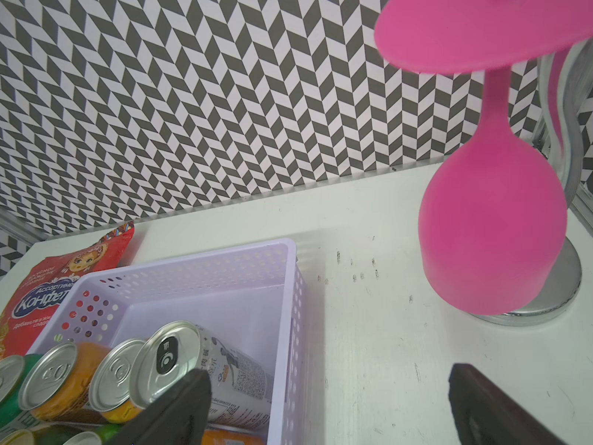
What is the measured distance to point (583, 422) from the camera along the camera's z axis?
0.611ft

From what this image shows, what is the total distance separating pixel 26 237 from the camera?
2.178 feet

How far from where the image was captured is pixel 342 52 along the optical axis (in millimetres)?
357

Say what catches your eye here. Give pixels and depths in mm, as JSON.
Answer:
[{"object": "basket", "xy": [189, 277], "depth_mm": 368}, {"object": "upturned pink goblet", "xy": [494, 230], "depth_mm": 117}]

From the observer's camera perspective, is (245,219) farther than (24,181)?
No

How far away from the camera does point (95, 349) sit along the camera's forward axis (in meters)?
0.26

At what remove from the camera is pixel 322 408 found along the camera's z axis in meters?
0.25

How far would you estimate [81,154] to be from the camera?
51.0 centimetres

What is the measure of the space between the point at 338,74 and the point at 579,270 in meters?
0.37

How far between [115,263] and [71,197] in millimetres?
237

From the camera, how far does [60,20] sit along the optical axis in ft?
1.20

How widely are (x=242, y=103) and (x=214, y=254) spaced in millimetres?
237

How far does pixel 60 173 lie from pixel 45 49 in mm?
242

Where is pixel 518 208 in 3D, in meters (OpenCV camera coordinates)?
(0.104, -0.006, 0.109)

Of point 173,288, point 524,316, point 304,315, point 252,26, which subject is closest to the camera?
point 524,316

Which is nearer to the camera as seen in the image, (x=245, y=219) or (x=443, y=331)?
(x=443, y=331)

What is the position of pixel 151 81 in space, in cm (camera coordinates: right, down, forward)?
(-22.1, -20.2, 40.6)

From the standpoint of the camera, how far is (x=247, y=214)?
477mm
